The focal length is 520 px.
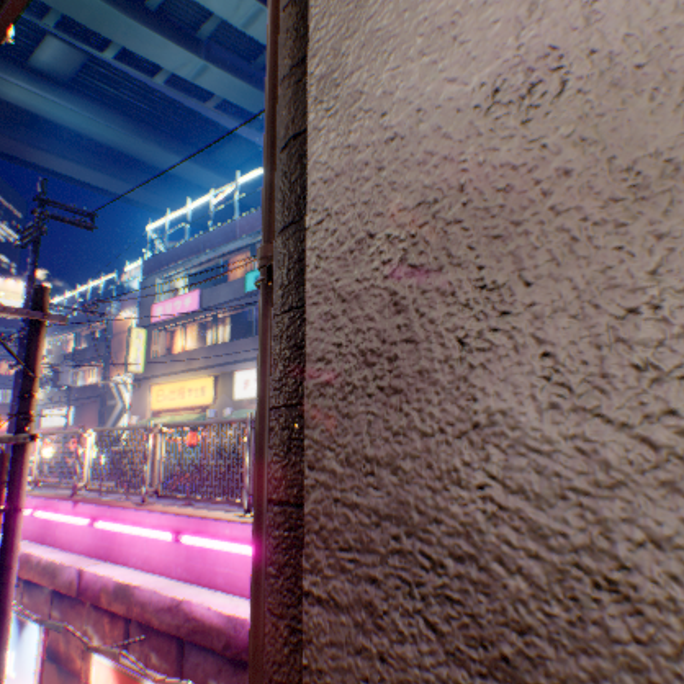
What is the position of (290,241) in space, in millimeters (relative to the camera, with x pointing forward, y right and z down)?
(2309, -221, -446)

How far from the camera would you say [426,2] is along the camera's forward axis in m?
1.44

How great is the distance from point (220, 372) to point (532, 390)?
2454 cm

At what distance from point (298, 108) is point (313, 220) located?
41.1 inches

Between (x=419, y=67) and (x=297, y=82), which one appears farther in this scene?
(x=297, y=82)

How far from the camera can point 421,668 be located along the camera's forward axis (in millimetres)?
1172

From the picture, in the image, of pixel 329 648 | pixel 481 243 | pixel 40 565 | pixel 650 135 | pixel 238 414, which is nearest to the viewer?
pixel 650 135

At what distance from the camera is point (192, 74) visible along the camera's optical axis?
3031 cm

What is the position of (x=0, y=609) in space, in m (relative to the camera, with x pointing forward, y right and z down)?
(6.12, -3.84, 3.02)

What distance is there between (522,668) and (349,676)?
0.47 meters

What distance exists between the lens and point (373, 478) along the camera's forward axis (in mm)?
1332

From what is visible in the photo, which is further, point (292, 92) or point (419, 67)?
point (292, 92)

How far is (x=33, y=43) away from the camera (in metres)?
32.0

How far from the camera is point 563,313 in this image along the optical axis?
1.07 meters

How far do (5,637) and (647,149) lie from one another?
25.2 ft

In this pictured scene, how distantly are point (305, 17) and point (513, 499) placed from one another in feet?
7.81

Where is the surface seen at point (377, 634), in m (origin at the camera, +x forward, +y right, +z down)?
(1.26, 0.09, 0.70)

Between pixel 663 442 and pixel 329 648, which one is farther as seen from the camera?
pixel 329 648

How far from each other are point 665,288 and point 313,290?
3.06 feet

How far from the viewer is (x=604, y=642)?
0.94 meters

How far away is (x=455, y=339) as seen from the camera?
123cm

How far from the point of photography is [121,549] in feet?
26.1

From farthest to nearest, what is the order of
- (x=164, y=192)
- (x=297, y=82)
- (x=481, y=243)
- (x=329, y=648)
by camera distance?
(x=164, y=192) → (x=297, y=82) → (x=329, y=648) → (x=481, y=243)
